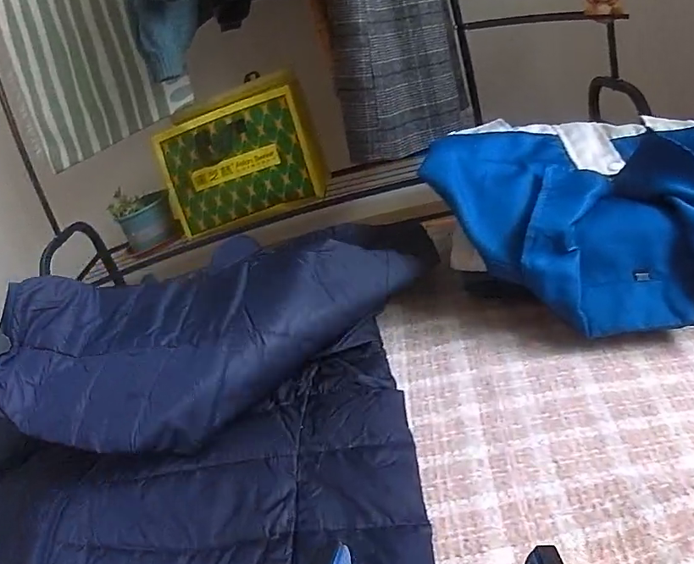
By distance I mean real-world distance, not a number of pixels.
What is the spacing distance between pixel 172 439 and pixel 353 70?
2.612 ft

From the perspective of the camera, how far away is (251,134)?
3.591 feet

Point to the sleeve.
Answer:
(188,364)

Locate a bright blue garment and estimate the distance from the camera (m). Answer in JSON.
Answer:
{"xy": [620, 229], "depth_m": 0.385}

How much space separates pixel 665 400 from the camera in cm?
31.1

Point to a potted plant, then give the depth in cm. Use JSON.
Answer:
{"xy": [141, 220], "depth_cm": 123.4}

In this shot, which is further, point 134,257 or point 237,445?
point 134,257

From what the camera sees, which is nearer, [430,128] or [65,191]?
[430,128]

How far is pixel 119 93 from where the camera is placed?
1.15 metres

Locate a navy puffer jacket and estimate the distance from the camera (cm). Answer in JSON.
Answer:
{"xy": [188, 542], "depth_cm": 29.6}

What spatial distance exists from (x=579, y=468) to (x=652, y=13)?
160.7cm

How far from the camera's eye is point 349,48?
36.34 inches

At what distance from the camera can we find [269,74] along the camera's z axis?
116.5 centimetres

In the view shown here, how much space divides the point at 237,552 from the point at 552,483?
0.20 m

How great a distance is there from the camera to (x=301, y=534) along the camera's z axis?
277mm

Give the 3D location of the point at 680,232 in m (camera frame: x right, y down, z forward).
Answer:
(0.265, -0.056, 0.365)

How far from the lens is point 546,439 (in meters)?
0.31

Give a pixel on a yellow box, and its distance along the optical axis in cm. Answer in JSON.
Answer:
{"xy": [239, 157], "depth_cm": 111.4}

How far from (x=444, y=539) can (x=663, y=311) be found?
0.25 meters

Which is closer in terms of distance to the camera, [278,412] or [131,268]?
[278,412]

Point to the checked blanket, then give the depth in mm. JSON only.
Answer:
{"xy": [680, 474], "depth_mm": 251}

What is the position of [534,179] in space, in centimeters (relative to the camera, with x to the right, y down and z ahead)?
(16.6, -10.0, 45.4)

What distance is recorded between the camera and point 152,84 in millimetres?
1132
